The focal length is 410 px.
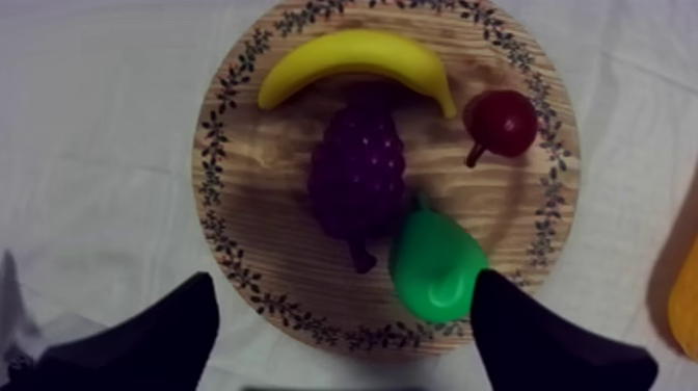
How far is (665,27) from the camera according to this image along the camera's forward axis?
26.5 cm

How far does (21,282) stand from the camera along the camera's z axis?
35.2 cm

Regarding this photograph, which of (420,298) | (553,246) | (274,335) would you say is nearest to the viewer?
(420,298)

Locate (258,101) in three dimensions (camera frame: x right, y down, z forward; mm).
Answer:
(-76, -72, 291)

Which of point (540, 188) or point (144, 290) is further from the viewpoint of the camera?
point (144, 290)

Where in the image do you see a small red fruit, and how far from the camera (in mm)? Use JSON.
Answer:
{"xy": [502, 119], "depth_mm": 250}

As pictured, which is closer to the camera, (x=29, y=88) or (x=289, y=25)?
(x=289, y=25)

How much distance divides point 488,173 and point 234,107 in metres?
0.201

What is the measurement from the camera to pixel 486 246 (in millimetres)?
287

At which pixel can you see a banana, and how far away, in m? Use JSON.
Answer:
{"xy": [353, 58], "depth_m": 0.259}

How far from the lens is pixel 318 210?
0.262 metres

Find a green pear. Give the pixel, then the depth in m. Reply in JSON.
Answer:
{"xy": [436, 265], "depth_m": 0.239}

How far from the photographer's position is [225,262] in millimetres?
306

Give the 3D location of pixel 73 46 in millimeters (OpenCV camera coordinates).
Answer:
(-306, -161, 329)

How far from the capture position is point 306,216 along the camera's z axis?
301 mm

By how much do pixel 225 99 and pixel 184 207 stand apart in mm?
98

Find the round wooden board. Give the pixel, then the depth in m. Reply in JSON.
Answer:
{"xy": [213, 146], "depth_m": 0.304}

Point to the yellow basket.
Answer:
(687, 303)

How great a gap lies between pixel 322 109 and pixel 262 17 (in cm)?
9.3

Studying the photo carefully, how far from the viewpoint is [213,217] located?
306 millimetres

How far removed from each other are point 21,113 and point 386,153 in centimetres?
42.9

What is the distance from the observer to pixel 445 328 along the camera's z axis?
0.288 meters
